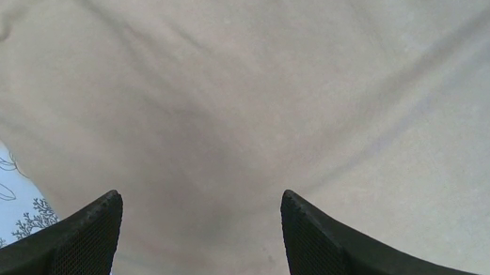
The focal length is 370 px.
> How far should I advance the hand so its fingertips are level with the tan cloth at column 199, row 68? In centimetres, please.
8.7 cm
